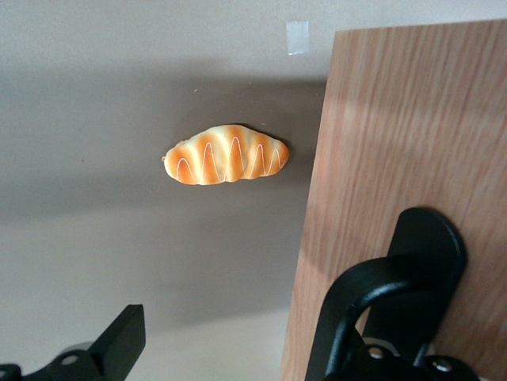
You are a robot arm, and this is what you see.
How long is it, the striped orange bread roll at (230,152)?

132 millimetres

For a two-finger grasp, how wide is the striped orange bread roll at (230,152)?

59 millimetres

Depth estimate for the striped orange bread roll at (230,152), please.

315 millimetres

